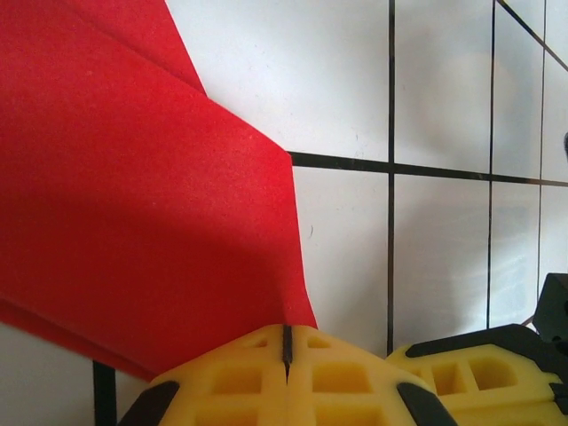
**I'd like the distance from the camera to the paper seen at (132,195). Give it in millimetres.**
68 mm

**Find the depth of pixel (516,94). Give it in millimetres.**
220 mm

**Compute the depth of pixel (122,170) in camera coordinates. Give it in millimetres.**
67 mm

**Please report the distance between the lens and pixel (500,51). Give it in millimetres.**
201 mm

